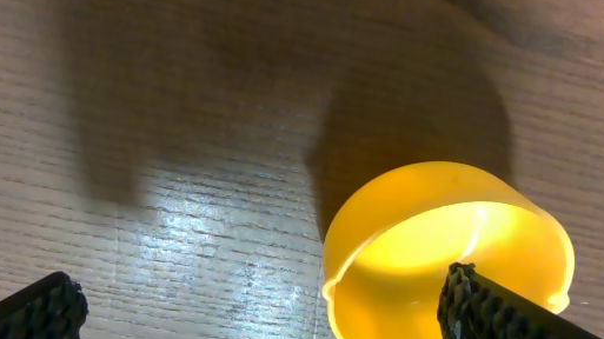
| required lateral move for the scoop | Right. |
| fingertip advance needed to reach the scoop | 26 mm. |
